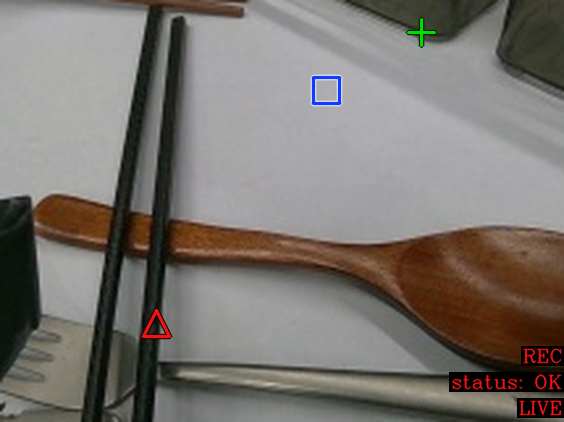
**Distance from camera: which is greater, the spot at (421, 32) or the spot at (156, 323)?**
The spot at (421, 32)

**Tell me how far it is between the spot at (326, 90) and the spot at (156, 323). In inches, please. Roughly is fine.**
4 inches

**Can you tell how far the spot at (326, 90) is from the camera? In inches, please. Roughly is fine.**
9 inches

